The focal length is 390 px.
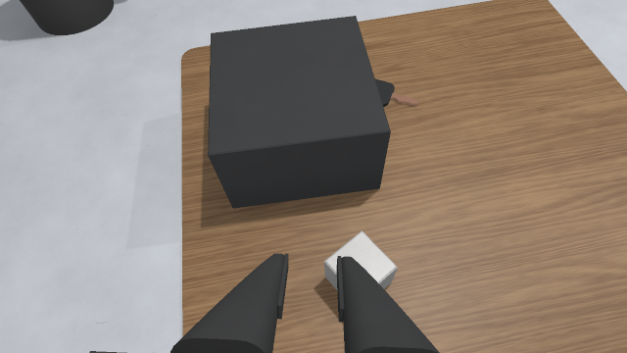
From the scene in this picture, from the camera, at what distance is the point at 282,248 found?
278 mm

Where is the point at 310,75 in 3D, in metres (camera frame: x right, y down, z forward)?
(-0.002, -0.070, 0.270)

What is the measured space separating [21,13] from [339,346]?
1.650ft

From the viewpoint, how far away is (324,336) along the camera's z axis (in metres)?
0.245

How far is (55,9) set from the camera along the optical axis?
39.8cm

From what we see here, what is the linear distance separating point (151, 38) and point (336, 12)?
0.199 m

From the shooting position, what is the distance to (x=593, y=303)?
0.248 metres

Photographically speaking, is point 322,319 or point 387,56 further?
point 387,56

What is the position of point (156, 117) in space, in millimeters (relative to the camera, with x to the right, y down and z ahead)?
(-142, -54, 354)

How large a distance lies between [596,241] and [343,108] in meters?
0.198

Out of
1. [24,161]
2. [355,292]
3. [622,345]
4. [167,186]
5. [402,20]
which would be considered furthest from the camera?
[402,20]

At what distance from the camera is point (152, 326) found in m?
0.255

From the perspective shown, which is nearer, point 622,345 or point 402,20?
point 622,345

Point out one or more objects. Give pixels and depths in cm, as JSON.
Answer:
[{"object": "key", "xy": [390, 94], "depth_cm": 34.7}, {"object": "block", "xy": [365, 258], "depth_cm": 23.8}, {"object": "box", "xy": [295, 113], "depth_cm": 25.2}]

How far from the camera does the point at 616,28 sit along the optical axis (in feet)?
1.274

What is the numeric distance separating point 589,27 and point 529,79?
0.108m

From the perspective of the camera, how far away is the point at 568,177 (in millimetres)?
298

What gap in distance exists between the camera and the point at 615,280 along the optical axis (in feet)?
0.836
